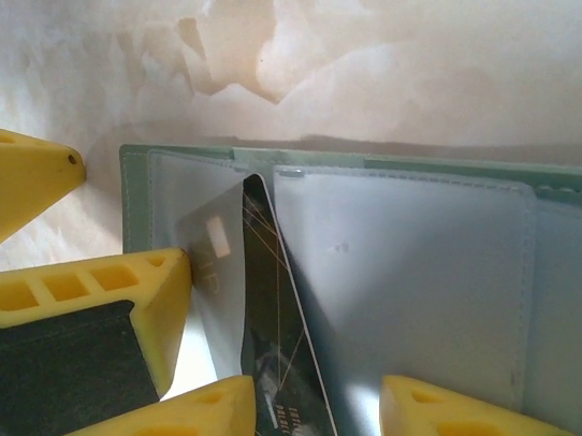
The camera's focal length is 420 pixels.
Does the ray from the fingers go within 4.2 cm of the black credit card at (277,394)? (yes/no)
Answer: Yes.
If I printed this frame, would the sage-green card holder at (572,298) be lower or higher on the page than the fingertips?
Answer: Higher.
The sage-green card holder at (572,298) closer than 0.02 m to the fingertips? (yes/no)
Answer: No.
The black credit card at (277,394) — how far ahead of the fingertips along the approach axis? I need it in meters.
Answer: 0.02 m.
